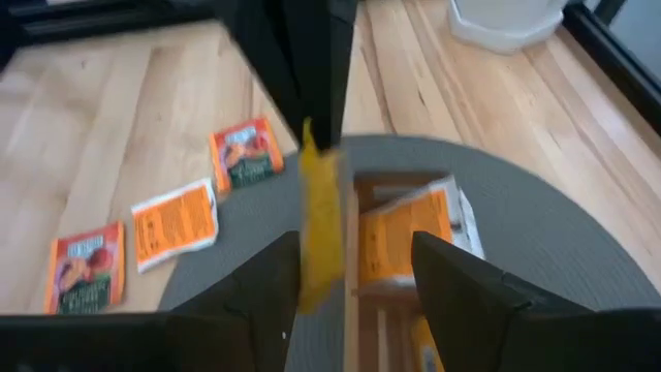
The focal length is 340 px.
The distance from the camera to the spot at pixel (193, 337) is 3.6 centimeters.
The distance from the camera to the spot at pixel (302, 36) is 8.1 centimeters.
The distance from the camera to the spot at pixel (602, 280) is 24.6 centimeters.
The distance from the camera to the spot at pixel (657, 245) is 25.8 centimeters.
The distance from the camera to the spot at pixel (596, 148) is 31.0 centimeters.
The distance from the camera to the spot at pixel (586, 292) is 24.2 centimeters.
